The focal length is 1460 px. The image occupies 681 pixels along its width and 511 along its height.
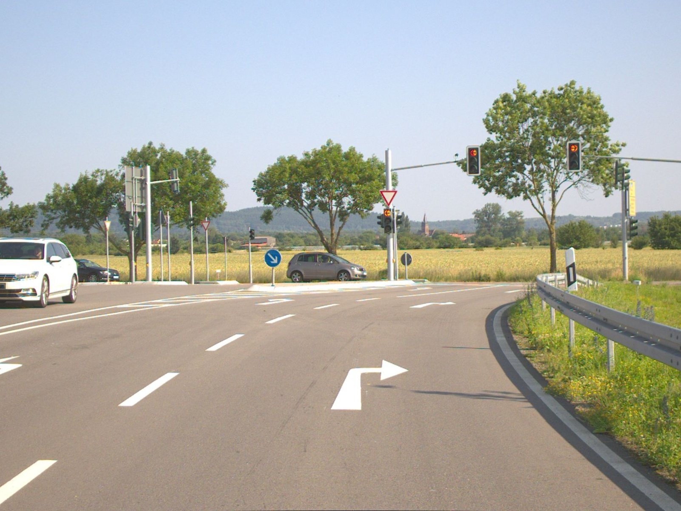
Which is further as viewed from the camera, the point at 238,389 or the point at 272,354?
the point at 272,354

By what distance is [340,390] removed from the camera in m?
14.2

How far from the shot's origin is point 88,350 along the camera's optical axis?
1851 cm

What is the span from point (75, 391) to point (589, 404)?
15.7 ft

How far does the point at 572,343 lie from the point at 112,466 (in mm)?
10788

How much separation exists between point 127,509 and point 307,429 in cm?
330

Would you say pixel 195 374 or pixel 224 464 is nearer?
pixel 224 464

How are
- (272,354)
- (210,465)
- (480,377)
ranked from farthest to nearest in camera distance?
(272,354) > (480,377) > (210,465)

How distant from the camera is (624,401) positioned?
12.0m

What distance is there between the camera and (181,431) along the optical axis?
11.0 metres

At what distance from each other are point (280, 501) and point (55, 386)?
649 centimetres

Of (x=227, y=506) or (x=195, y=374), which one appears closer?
(x=227, y=506)

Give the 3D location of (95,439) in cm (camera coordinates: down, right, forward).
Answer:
(132, -177, 1056)

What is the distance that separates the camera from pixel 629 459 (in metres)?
9.84

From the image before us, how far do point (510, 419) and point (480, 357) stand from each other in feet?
20.1

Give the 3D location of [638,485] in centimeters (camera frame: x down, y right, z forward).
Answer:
(139, 181, 888)

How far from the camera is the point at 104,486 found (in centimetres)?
857

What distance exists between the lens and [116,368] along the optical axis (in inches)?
635

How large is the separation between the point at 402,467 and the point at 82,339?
37.8 feet

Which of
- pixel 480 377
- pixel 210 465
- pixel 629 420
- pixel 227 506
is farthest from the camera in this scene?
pixel 480 377

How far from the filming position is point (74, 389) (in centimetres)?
1389

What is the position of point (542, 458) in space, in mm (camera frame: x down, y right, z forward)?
(1363, 1362, 9841)

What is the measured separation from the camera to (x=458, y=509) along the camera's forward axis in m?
8.02
